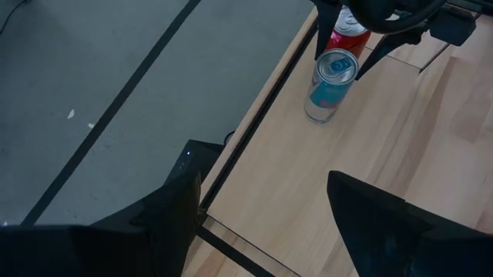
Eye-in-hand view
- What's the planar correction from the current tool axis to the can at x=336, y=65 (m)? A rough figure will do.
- right 0.10 m, up 0.04 m
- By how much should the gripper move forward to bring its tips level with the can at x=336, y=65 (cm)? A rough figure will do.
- 23 cm
